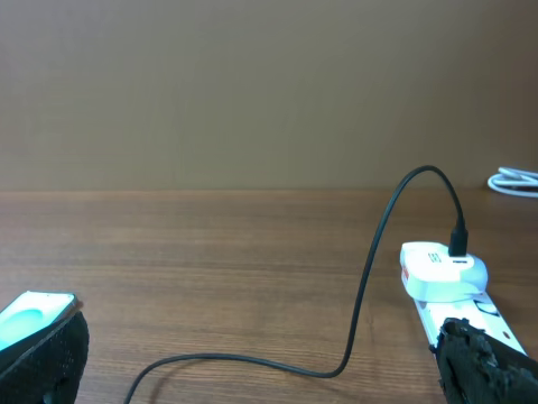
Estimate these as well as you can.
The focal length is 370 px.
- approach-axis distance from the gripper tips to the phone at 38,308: 9 inches
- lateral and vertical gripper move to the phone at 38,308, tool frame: left: 9 inches, then down: 7 inches
